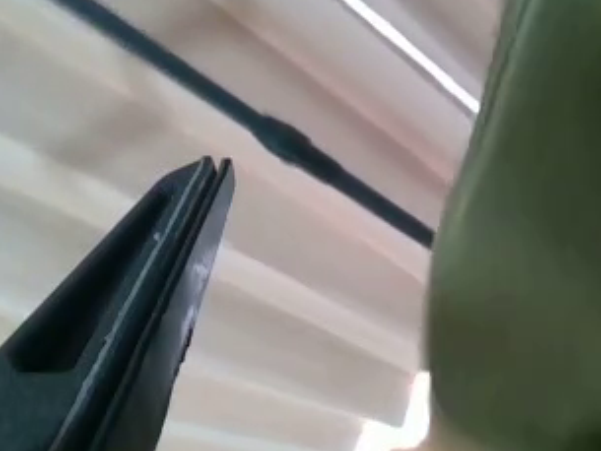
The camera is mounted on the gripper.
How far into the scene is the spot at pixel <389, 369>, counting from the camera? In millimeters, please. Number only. 1288
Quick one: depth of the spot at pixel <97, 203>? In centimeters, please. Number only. 90.7
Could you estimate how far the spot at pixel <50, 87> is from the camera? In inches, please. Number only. 31.5
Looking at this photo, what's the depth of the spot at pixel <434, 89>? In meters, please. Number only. 0.881
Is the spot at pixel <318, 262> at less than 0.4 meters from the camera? no
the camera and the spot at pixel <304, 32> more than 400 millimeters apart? yes
